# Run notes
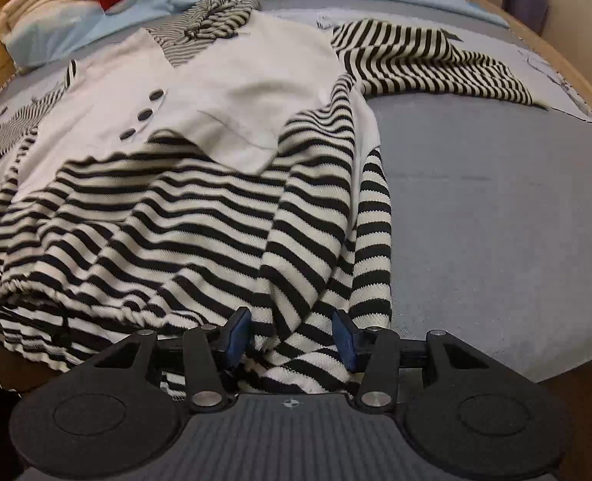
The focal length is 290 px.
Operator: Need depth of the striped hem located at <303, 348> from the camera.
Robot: 14.7 centimeters.
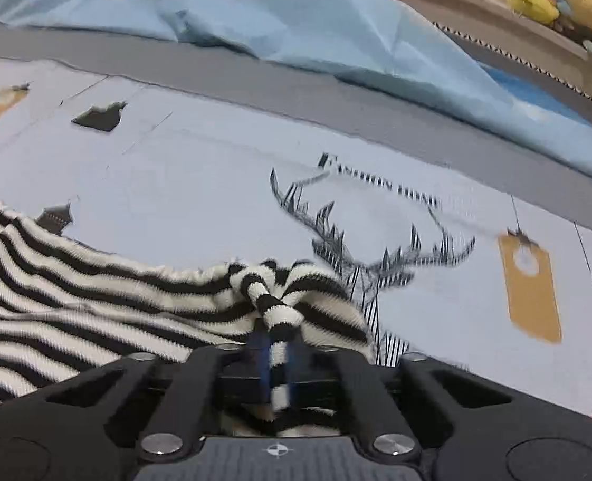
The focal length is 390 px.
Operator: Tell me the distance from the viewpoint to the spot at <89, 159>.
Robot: 31.8 centimeters.
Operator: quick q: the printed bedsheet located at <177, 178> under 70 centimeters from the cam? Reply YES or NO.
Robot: YES.
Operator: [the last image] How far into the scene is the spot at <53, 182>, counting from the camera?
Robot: 28.9 centimeters.
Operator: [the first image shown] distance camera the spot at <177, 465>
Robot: 3.5 centimeters.
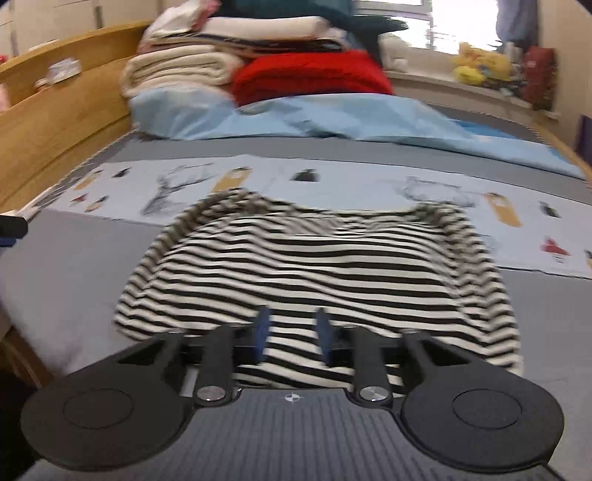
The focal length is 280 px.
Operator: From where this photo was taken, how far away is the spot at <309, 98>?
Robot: 80.1 centimeters.
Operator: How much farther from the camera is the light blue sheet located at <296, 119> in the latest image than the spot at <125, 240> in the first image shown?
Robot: 63.5 centimeters.
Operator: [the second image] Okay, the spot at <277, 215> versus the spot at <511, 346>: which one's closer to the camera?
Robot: The spot at <511, 346>.
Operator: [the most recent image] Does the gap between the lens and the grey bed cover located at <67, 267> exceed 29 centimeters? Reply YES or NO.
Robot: YES.
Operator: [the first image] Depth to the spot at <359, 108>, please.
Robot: 24.5 centimeters.
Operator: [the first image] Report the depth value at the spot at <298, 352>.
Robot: 14.5 centimeters.
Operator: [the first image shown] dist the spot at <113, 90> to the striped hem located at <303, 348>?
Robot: 45.5 centimeters.
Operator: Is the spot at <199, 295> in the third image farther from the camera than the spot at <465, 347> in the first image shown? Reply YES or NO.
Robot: YES.
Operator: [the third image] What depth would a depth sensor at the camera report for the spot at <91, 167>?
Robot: 86.9 centimeters.
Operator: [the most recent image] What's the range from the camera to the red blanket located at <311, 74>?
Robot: 76.1 centimeters.
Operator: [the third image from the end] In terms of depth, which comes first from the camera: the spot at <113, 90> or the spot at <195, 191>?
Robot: The spot at <195, 191>.
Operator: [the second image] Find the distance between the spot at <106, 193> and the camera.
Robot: 29.1 centimeters.
